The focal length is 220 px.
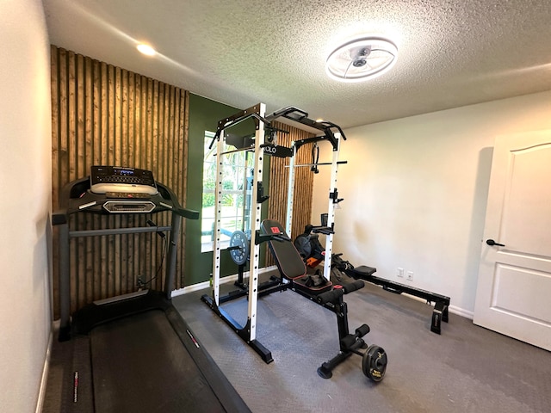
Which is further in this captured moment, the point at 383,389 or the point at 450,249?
the point at 450,249

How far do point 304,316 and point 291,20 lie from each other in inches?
114

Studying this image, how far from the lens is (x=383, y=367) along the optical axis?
5.86ft

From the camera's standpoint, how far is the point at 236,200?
145 inches

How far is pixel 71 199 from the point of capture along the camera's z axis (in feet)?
6.20

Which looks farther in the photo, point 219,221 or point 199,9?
point 219,221

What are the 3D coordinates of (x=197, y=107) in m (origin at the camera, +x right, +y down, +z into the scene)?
(-1.05, -1.33, 2.99)

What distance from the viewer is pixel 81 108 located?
2.19 m

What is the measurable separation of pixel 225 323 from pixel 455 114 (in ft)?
12.8

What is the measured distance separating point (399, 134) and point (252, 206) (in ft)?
9.24

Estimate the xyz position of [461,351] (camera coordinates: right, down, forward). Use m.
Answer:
(1.86, 1.44, 2.21)

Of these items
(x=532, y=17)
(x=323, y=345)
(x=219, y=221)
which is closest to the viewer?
(x=532, y=17)

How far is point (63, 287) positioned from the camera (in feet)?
6.42

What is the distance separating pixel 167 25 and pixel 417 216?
12.1 ft

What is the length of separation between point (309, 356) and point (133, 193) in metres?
2.23

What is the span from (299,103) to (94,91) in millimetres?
2340

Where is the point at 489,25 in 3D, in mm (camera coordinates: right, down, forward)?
(1450, -1229, 1508)

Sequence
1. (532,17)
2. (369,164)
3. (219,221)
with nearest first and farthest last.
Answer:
(532,17) < (219,221) < (369,164)

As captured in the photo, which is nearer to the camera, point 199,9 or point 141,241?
point 199,9

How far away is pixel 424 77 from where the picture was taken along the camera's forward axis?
2.23m

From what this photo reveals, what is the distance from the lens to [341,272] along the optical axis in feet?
11.6

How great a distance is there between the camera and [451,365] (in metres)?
2.03

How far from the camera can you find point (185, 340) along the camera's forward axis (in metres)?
2.00
